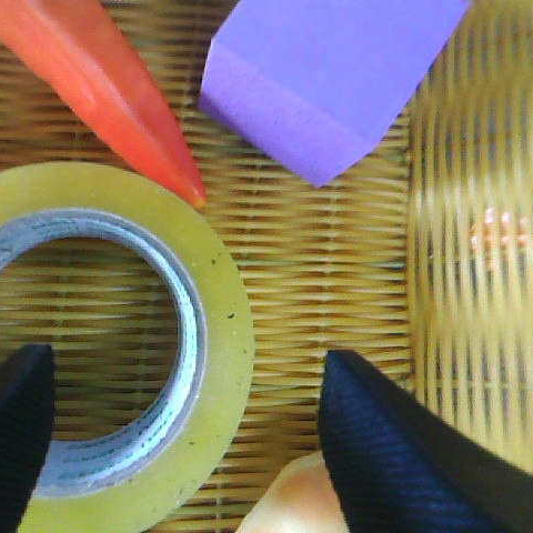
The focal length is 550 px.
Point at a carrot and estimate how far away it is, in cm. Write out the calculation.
Pixel: (68, 41)
Opposite edges: (72, 109), (131, 46)
Size in the image = sqrt((131 - 72)^2 + (109 - 46)^2) = 86 px
Physical size: about 3.0 cm
Depth = focal length * physical size / size in the image = 550 * 3.0 / 86 = 19.2 cm
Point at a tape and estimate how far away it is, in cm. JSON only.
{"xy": [118, 482], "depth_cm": 15.9}
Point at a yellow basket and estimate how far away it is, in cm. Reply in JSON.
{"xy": [409, 263], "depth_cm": 22.6}
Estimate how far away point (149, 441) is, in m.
0.166
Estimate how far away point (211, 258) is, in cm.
17.0
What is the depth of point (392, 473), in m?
0.074
